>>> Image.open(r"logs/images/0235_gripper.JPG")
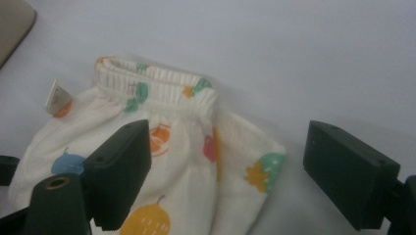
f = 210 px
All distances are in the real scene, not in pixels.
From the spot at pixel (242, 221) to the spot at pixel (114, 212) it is 6.7 cm.
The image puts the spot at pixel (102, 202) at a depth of 6.5 cm.
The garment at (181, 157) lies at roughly 12.3 cm from the camera.
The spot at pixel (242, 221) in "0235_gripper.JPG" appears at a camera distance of 10.9 cm.
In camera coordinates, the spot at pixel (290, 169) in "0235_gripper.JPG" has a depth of 11.8 cm.
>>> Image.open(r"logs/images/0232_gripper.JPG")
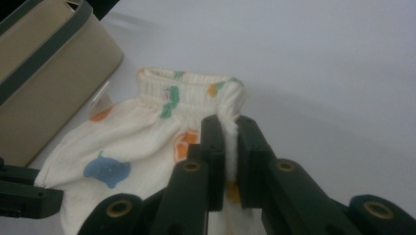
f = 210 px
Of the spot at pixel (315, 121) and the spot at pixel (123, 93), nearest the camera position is the spot at pixel (315, 121).
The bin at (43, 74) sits 25.2 cm from the camera.
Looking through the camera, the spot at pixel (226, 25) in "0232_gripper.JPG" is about 28.3 cm away.
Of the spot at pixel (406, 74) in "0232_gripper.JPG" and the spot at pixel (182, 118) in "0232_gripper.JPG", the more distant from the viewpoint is the spot at pixel (406, 74) in "0232_gripper.JPG".
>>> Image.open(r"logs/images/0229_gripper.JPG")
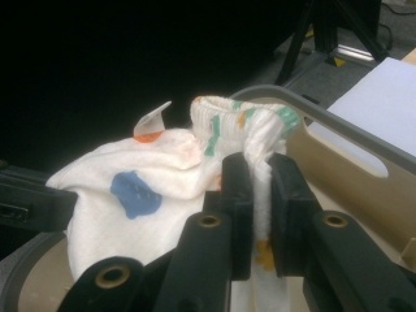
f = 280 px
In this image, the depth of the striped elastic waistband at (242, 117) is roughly 11.3 cm.
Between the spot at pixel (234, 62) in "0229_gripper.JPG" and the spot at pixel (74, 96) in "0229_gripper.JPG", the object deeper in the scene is the spot at pixel (234, 62) in "0229_gripper.JPG".
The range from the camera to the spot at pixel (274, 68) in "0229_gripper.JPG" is 142.0 cm.
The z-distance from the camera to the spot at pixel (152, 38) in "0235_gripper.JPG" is 19.0 cm.
